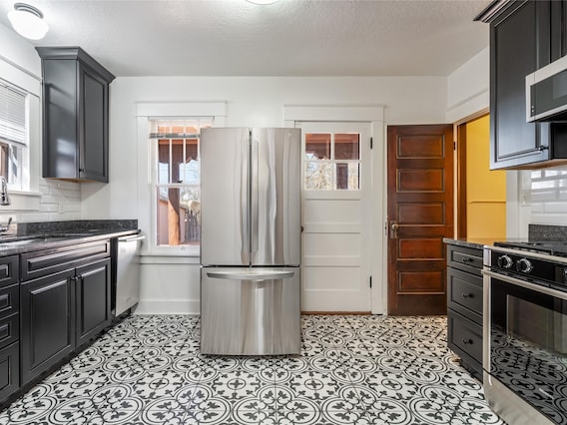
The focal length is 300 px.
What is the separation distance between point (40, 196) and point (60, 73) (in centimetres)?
113

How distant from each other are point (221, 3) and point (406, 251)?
2778 mm

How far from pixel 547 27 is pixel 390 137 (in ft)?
5.00

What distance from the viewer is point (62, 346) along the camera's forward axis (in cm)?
197

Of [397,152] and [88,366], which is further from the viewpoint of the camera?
[397,152]

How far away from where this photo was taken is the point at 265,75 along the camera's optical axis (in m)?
3.15

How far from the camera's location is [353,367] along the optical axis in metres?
2.17

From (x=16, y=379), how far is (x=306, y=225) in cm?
251

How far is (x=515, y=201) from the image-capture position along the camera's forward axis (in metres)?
2.42

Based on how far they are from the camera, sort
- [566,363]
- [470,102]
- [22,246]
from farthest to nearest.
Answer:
[470,102] > [22,246] > [566,363]

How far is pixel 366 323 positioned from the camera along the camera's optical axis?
300cm

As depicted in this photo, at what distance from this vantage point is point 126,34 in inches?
92.9

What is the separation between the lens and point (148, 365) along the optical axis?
6.94 feet

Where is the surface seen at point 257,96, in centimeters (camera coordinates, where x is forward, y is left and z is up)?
(319, 29, 125)

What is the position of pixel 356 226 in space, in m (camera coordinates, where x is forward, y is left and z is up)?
(3.25, -0.79, -0.16)

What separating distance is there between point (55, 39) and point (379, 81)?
10.1 feet

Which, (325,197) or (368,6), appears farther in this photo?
(325,197)

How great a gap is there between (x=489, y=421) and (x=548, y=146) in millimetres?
1569

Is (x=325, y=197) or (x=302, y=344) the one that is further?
(x=325, y=197)

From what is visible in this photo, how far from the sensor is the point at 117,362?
84.6 inches

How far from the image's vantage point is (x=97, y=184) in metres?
3.14

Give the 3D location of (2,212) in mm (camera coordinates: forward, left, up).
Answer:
(2203, 2176, 4)

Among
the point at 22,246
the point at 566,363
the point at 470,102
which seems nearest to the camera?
the point at 566,363
